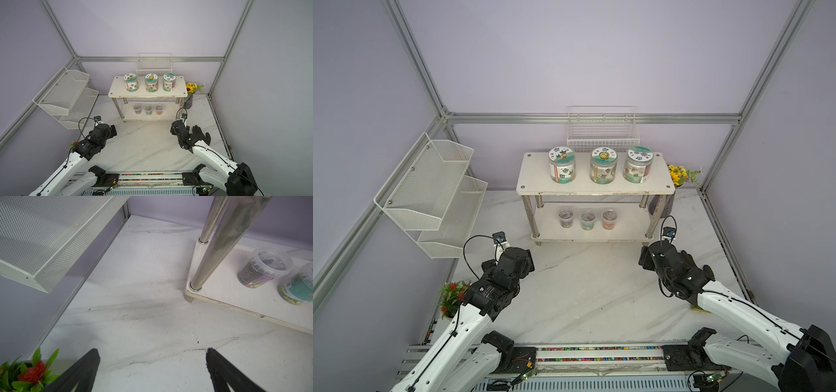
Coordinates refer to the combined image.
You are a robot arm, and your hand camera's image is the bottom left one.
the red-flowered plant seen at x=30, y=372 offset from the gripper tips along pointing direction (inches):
1
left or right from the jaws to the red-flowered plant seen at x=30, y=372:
left
